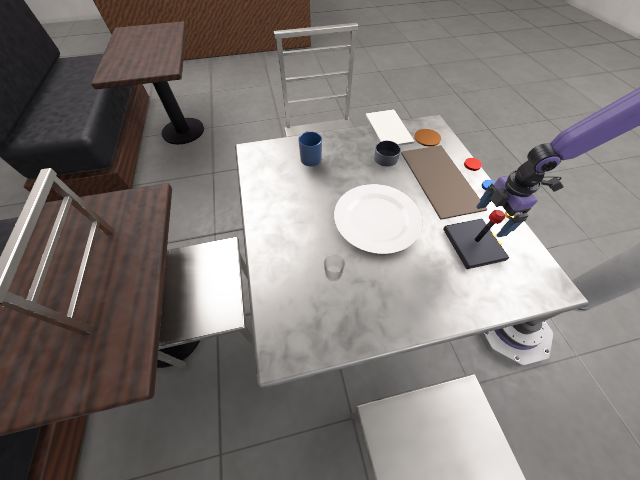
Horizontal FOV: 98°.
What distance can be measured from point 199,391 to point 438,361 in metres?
1.199

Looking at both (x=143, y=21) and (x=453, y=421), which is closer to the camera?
(x=453, y=421)

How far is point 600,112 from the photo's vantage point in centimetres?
52.6

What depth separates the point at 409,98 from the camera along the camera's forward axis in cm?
273.6

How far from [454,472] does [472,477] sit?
0.052 metres

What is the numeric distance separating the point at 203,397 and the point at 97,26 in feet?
16.404

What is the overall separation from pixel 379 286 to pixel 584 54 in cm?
441.3

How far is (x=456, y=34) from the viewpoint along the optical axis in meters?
3.535

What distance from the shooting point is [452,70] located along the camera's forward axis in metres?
3.033

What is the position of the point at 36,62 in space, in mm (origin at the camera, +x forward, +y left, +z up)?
(2002, 2053, 1286)

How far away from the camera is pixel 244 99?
2742 millimetres

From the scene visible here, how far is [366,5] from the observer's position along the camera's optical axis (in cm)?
409.9

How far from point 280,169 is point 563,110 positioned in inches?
119.44

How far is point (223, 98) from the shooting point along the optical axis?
9.033 feet

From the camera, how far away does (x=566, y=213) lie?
193.4 cm

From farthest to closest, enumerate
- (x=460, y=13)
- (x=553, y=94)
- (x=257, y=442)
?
1. (x=460, y=13)
2. (x=553, y=94)
3. (x=257, y=442)

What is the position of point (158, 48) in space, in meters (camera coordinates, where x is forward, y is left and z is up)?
(1.907, 1.114, 1.321)

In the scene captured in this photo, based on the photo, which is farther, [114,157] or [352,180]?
[114,157]

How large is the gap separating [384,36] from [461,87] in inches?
54.18

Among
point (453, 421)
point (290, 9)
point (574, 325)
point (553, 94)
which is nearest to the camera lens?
point (453, 421)

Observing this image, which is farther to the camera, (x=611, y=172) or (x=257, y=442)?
(x=611, y=172)

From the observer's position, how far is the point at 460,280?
2.728 ft

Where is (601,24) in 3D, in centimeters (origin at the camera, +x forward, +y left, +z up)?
(368.1, -374.8, 286.9)
